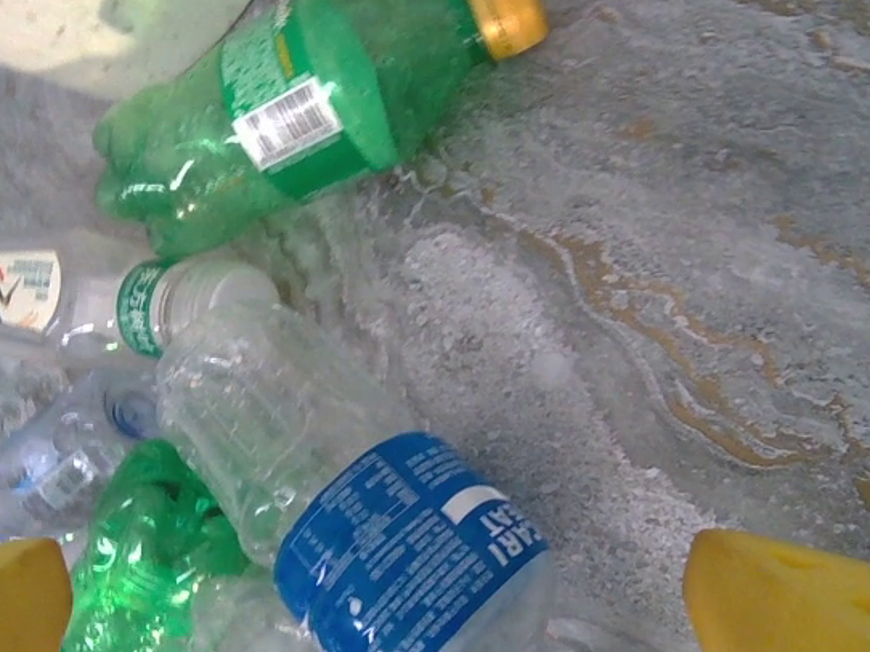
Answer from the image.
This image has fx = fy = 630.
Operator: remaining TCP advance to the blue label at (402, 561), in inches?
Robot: 1.5 in in the pointing direction.
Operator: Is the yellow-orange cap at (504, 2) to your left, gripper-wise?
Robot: no
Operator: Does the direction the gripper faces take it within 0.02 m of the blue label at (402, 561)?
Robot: no
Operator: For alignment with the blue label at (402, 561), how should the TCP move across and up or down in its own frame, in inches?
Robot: Move the gripper 0.2 in to the right and 1.5 in down.
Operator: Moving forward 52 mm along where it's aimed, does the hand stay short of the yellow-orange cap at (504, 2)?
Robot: yes
